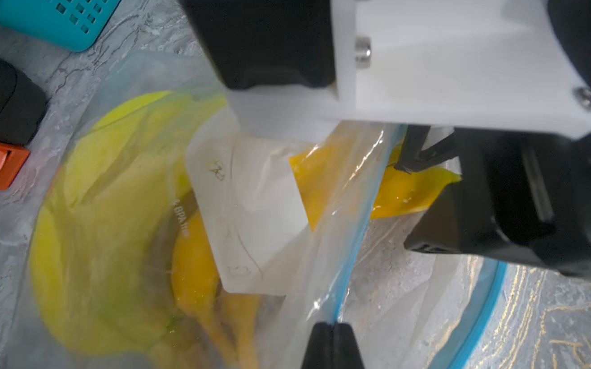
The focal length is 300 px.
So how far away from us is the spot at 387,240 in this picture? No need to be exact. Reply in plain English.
Estimated at 0.22 metres.

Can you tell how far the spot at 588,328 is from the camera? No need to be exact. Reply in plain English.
0.18 metres, roughly.

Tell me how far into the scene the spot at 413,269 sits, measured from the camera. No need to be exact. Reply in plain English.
The depth is 0.21 metres.

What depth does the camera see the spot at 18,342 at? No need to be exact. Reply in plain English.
Its depth is about 0.27 metres.

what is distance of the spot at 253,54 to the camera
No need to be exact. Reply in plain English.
About 0.06 metres from the camera.

